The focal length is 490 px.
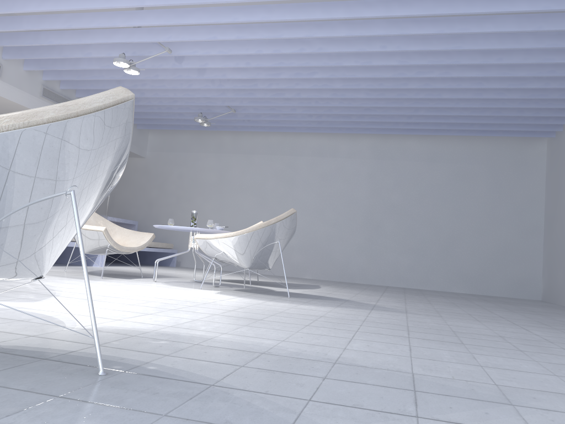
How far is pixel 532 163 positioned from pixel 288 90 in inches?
164

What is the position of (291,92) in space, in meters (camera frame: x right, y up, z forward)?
(0.12, 1.60, 6.53)

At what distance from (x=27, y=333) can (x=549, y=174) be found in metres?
7.72

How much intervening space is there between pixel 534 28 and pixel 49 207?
434 centimetres

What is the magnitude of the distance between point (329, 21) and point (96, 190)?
12.5 ft

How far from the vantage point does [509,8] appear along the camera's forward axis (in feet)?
13.0

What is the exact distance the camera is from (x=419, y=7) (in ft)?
13.5

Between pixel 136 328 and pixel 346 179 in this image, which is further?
pixel 346 179

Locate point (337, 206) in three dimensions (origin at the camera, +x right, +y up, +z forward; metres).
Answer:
(0.96, 0.09, 8.44)

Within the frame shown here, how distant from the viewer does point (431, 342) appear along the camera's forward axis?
227cm

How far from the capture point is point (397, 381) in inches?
56.8

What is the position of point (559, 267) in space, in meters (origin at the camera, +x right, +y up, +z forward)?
(3.84, -0.77, 6.78)

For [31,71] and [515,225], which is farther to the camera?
[515,225]

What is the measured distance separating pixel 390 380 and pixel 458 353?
73 cm

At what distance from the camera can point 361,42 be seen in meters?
4.93

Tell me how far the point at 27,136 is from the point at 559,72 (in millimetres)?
5459

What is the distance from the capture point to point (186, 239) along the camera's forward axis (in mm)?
9040

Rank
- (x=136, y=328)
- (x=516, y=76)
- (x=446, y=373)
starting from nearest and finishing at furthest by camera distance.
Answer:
(x=446, y=373) → (x=136, y=328) → (x=516, y=76)

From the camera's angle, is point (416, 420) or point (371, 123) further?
point (371, 123)

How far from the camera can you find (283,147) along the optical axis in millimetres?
8783

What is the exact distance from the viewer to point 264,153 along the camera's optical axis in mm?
8861

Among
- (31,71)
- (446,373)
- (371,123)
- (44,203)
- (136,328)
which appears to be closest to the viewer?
(44,203)

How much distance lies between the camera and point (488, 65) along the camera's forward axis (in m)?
5.29
